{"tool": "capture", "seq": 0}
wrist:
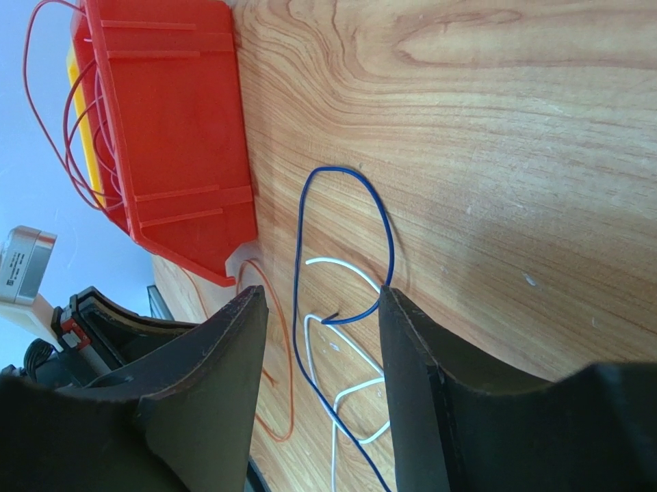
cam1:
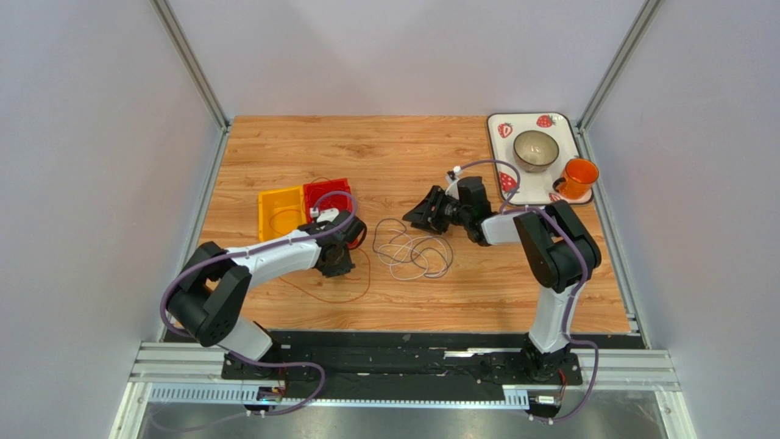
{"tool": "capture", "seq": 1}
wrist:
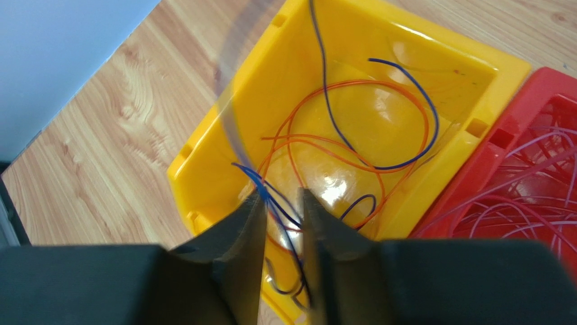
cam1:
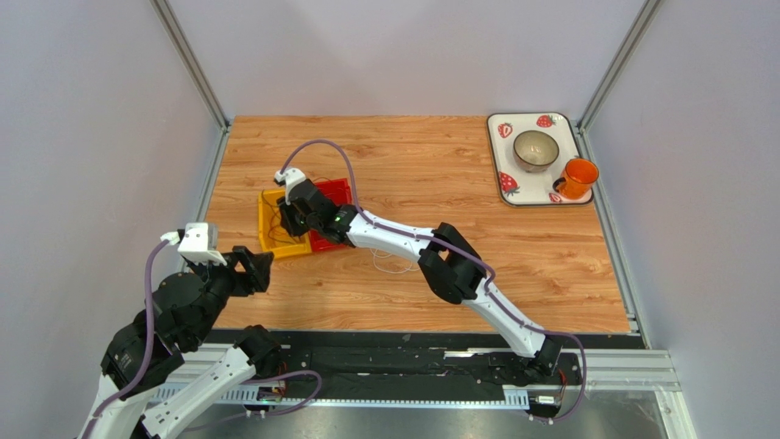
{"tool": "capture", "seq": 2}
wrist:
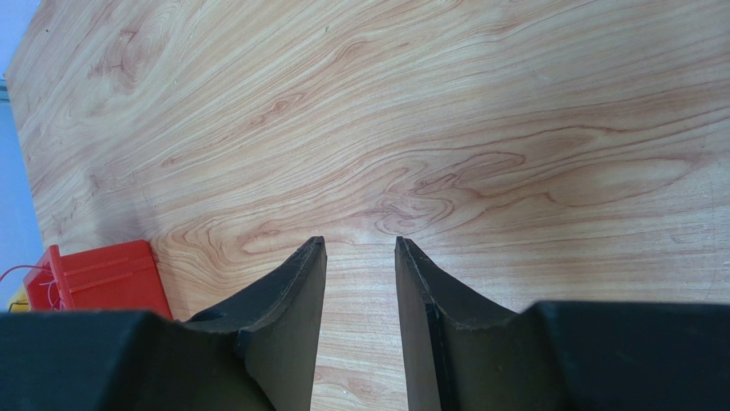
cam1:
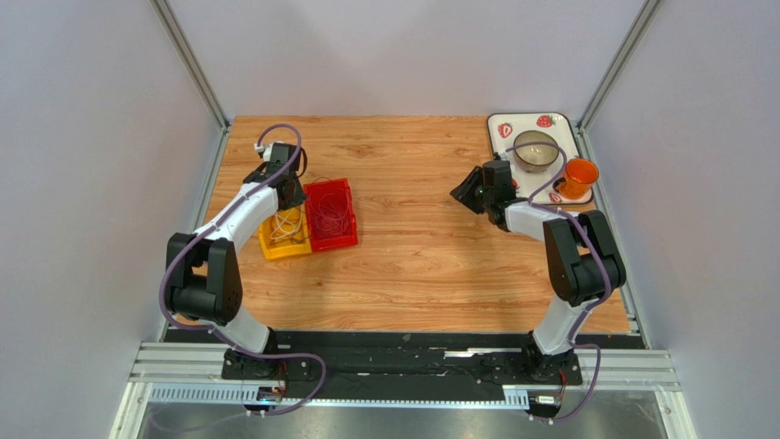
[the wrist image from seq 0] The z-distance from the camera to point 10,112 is 584 mm.
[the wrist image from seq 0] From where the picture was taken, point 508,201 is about 127 mm away.
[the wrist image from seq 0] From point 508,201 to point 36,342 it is 297 mm.
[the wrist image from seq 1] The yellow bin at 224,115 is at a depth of 161 mm.
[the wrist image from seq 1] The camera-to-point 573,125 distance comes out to 119 mm.
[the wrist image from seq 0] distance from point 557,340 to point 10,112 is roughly 707 mm
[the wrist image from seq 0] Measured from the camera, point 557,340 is 122 mm away.
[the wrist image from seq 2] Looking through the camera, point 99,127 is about 405 mm away.
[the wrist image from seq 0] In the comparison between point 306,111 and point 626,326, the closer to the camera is point 626,326.
